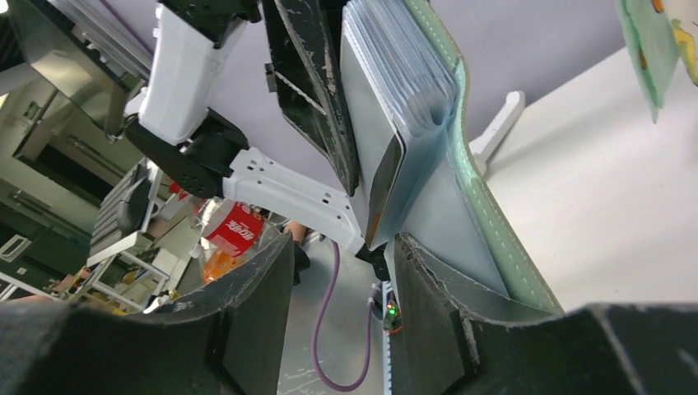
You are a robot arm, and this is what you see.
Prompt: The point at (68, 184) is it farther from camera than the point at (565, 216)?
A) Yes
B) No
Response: A

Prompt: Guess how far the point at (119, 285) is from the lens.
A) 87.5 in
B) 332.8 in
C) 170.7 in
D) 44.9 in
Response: C

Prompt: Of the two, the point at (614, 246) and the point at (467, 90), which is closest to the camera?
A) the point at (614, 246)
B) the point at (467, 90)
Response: B

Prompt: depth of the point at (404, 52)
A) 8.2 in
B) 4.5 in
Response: B

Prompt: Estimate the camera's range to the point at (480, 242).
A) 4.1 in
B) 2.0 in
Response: A

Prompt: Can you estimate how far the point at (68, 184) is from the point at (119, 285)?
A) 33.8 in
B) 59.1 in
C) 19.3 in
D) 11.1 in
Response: B

